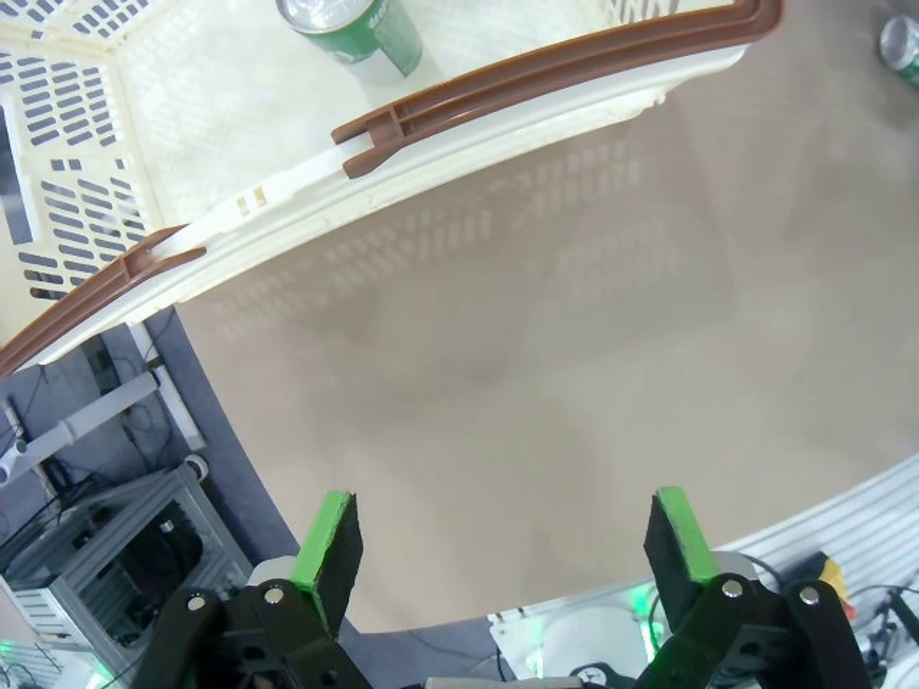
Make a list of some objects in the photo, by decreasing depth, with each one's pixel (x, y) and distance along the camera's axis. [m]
white plastic basket: [127, 121]; 0.338 m
green can: [378, 40]; 0.227 m

